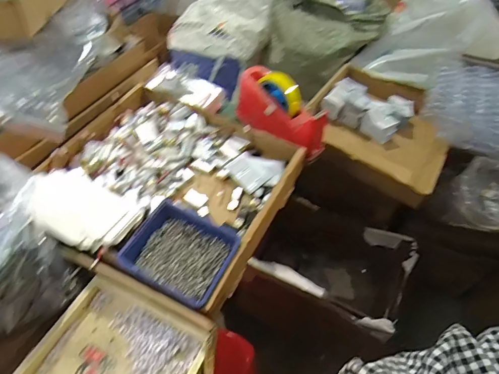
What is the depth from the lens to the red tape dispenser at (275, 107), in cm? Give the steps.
Edges: (239, 83), (323, 131)
Physical size across the view ≈ 19.2 cm
Apparent size = sqrt((323 - 239)^2 + (131 - 83)^2) = 97 px
Focal length ≈ 360 px
Depth = focal length * physical size / apparent size = 360 * 19.2 / 97 = 71.3 cm
